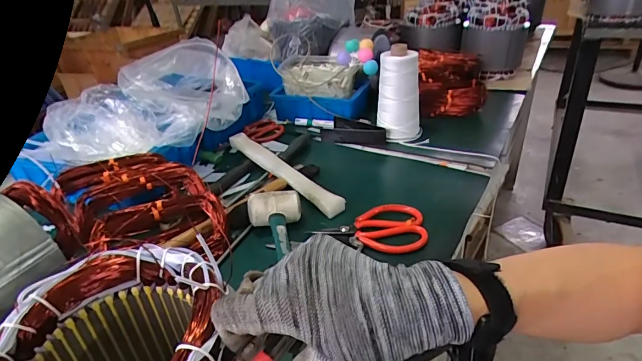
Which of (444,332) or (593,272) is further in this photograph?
(593,272)

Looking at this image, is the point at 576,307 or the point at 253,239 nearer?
the point at 576,307

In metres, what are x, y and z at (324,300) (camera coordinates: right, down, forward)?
(0.002, 0.067, 0.222)

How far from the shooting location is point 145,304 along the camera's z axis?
0.302 m

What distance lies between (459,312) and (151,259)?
210 mm

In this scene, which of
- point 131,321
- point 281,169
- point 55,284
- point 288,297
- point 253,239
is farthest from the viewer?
point 281,169

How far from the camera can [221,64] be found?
736 millimetres

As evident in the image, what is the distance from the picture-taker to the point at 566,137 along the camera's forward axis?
1.341m

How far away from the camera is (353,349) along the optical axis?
0.218 m

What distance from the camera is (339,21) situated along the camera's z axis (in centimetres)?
89.2

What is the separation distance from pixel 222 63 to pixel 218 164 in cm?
18.8

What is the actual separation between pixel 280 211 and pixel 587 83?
1.234 metres

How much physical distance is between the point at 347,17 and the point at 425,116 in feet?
0.897

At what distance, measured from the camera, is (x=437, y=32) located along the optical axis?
1.026m

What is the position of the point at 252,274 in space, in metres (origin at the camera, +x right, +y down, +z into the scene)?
(-0.044, 0.060, 0.254)

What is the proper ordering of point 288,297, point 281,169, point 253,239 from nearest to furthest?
point 288,297
point 253,239
point 281,169

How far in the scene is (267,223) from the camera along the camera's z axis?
560 millimetres

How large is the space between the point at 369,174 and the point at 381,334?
0.489 m

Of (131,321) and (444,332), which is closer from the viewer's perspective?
(444,332)

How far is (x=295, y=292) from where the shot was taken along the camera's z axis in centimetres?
22.0

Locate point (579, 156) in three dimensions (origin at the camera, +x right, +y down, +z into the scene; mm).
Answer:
(1353, -125, 2083)

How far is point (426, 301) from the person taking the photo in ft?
0.786

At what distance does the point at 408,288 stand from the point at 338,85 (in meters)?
0.631
